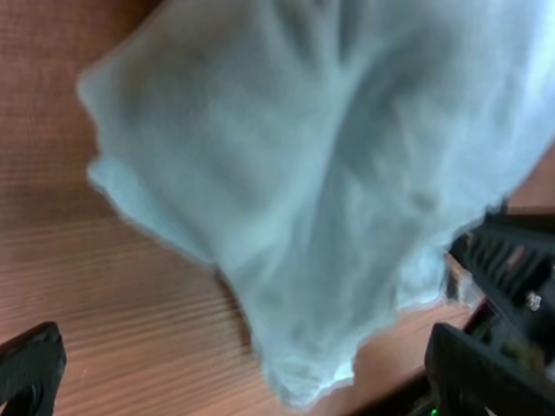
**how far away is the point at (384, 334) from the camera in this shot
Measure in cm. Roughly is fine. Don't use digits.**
Thirty-one centimetres.

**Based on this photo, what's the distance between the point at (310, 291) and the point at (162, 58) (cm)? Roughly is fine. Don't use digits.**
Fourteen centimetres.

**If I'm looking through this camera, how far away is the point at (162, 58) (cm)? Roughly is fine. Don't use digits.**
Ten centimetres.

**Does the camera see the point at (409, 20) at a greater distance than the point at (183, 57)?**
Yep.

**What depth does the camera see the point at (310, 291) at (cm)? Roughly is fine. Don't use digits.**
Twenty centimetres.

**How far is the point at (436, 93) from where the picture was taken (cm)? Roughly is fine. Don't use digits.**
Seventeen centimetres.

